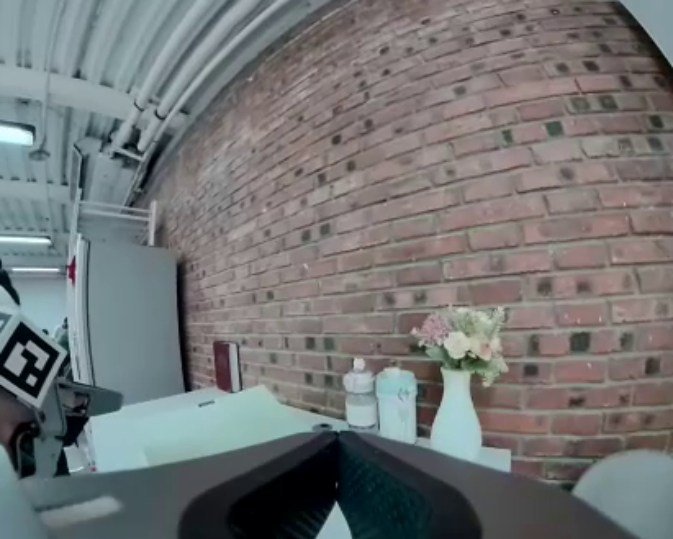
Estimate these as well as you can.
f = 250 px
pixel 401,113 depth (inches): 26
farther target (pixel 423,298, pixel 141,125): pixel 141,125
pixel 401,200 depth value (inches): 25
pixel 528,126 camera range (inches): 18
